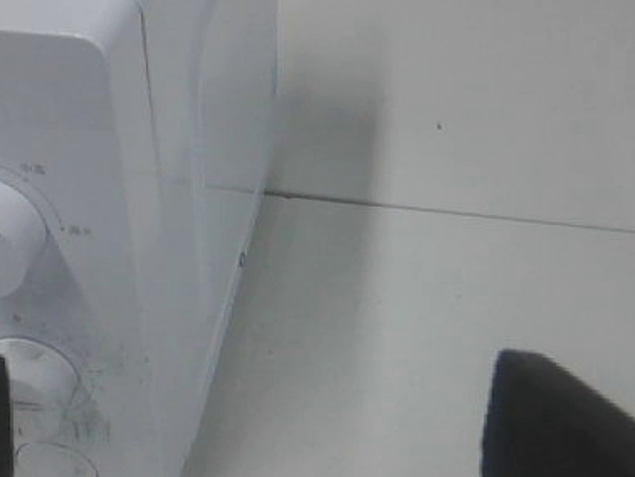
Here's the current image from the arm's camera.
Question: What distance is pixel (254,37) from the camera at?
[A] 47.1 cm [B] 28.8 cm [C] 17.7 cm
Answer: A

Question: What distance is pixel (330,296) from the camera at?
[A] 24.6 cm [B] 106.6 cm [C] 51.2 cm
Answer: C

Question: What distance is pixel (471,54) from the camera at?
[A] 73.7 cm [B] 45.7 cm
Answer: A

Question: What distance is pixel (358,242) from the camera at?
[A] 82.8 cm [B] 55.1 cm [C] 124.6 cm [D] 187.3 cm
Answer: B

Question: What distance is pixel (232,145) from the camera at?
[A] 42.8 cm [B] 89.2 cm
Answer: A

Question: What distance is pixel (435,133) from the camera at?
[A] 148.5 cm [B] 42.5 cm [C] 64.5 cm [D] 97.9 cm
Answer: C

